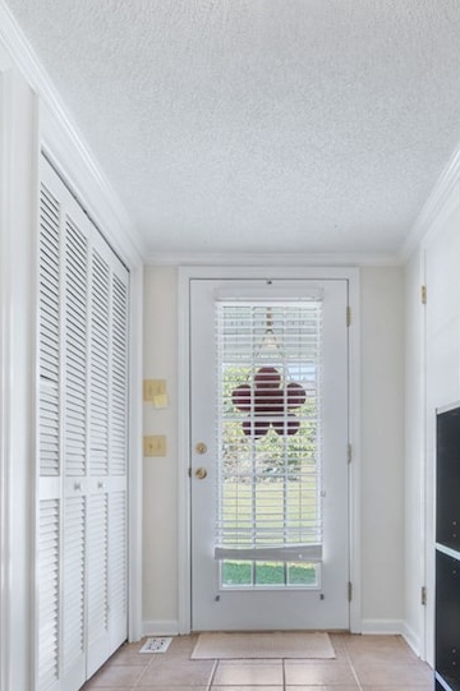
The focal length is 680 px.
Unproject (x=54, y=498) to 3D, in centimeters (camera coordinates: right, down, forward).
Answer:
(-64, 57, 248)

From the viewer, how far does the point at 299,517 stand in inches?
147

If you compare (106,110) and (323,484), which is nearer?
(106,110)

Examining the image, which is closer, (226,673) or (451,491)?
(451,491)

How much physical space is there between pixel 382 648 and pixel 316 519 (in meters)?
0.78

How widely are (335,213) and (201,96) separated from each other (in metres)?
1.17

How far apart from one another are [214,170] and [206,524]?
191cm

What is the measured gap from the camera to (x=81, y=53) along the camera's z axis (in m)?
2.22

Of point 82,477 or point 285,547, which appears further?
point 285,547

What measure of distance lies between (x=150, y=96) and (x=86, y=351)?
3.54 ft

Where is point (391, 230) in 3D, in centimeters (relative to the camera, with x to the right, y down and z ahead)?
(85, -59, 361)

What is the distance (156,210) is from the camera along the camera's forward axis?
3.42 metres

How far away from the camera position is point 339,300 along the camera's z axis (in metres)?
3.97

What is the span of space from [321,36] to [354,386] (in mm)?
2158

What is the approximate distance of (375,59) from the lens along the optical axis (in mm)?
2175

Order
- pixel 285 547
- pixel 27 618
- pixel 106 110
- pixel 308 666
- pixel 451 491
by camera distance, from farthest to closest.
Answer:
pixel 285 547 > pixel 308 666 > pixel 106 110 > pixel 27 618 > pixel 451 491

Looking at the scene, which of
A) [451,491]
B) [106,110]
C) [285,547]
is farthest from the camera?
[285,547]

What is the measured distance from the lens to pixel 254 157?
283 cm

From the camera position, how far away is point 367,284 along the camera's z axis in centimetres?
399

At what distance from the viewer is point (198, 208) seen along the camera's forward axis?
3.39m

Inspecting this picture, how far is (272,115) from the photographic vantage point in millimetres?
2509

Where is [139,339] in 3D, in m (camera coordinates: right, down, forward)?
(-0.50, -0.02, 3.90)

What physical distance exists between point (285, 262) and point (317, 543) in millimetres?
1628
